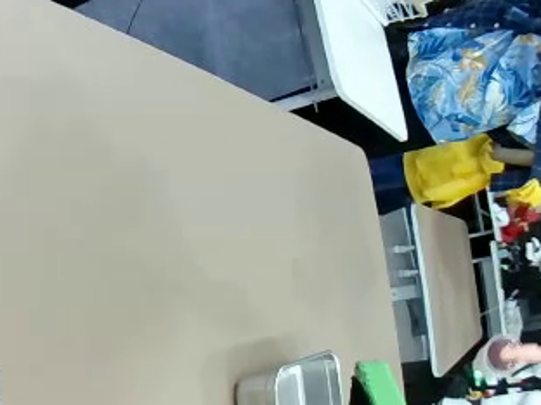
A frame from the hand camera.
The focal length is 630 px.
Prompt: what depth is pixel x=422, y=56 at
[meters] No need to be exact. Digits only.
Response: 2.05

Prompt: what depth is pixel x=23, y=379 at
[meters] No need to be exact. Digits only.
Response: 0.40

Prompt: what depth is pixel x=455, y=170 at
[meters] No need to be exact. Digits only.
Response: 2.21

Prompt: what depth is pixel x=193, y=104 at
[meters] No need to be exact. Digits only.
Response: 0.69

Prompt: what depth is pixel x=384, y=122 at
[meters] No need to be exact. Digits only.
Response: 1.58

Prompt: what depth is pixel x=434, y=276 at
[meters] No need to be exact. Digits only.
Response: 2.23

